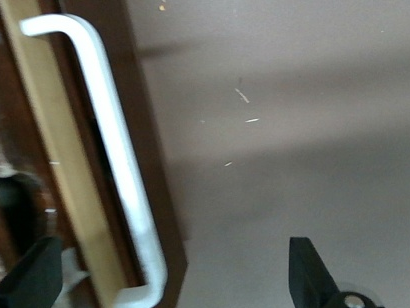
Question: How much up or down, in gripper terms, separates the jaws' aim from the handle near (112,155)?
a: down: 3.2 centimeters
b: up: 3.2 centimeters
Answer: b

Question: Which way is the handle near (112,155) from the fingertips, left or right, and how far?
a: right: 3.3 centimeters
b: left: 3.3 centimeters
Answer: b

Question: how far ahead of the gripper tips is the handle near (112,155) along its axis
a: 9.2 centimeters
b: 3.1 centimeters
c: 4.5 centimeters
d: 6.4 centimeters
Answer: b

